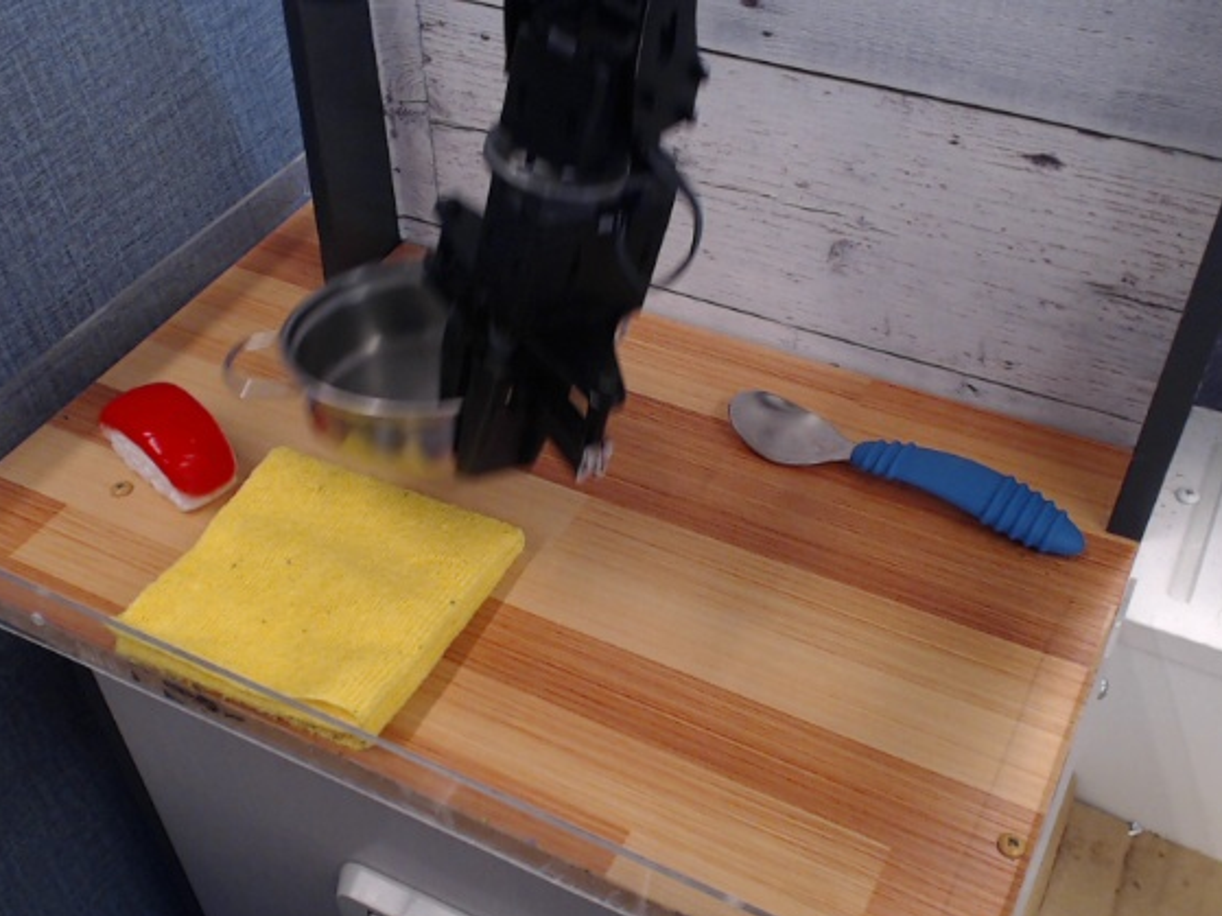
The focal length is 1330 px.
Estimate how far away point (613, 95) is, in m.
0.338
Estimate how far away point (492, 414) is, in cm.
39.6
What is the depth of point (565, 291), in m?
0.380
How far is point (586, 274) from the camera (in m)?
0.380
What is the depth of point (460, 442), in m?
0.434
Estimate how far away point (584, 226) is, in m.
0.366
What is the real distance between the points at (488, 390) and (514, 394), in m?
0.008
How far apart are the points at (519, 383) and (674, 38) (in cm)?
10.7
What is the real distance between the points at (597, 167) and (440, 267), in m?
0.086
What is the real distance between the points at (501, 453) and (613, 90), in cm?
12.7
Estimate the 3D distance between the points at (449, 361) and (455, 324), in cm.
1.4
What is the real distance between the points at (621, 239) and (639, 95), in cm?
5.2
